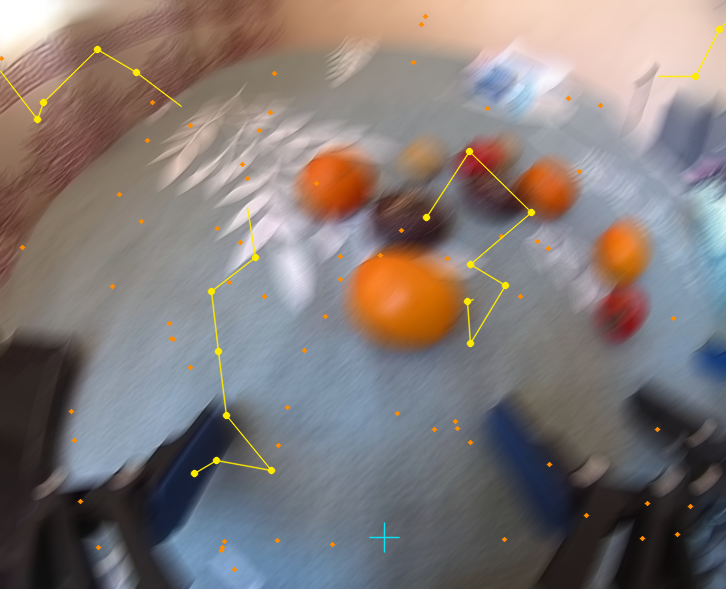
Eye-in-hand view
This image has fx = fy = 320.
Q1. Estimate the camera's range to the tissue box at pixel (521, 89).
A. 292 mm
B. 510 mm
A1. A

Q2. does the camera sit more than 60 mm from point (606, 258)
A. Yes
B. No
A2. A

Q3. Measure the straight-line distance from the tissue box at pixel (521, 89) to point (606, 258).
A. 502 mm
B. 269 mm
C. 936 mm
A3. B

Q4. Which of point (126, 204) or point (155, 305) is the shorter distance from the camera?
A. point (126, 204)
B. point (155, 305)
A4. B

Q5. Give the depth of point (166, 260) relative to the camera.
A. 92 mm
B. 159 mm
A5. B

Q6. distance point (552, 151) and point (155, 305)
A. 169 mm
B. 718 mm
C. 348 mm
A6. C

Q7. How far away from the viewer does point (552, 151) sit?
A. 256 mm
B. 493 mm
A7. A

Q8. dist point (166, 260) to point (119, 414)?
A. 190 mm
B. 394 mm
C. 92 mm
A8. C

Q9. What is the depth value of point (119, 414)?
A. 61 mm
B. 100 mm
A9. B

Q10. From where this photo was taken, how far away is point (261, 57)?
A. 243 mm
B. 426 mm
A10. B

